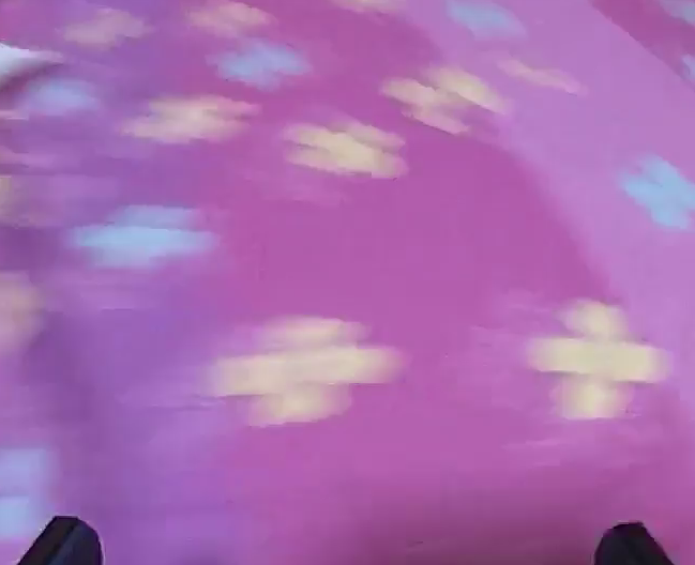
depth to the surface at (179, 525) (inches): 6.4
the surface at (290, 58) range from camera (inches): 13.0
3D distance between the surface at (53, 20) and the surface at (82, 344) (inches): 12.4
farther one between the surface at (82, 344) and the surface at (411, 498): surface at (82, 344)
